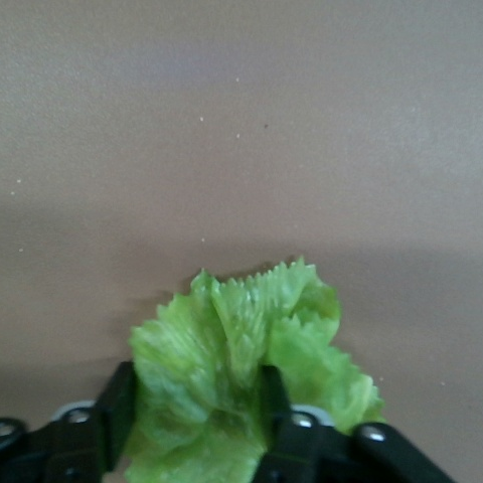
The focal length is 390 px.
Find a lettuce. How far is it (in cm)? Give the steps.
Location: (198, 356)
Edge pixels: (135, 414), (337, 328)
Apparent span = √((337 - 135)² + (414 - 328)²) = 220 px
Actual span ≈ 8.7 cm
Distance = focal length · actual span / apparent span = 390 · 8.7 / 220 = 15.4 cm
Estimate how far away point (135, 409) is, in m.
0.152
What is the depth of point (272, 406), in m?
0.125
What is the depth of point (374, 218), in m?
0.158
